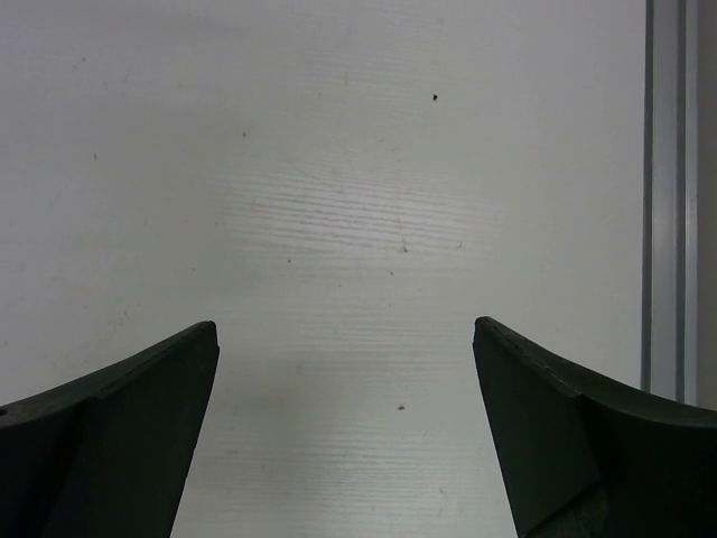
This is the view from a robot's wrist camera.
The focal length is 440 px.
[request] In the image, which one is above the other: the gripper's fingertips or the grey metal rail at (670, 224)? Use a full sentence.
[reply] In the image, the grey metal rail at (670, 224) is above the gripper's fingertips.
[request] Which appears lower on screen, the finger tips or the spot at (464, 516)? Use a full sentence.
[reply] The spot at (464, 516) is lower in the image.
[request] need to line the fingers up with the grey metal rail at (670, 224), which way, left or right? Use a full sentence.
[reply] For alignment with the grey metal rail at (670, 224), the direction of travel is right.
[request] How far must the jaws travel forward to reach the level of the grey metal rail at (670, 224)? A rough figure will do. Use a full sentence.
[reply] Counting only the direction the gripper points, the grey metal rail at (670, 224) is ahead of the jaw tips by 16 centimetres.
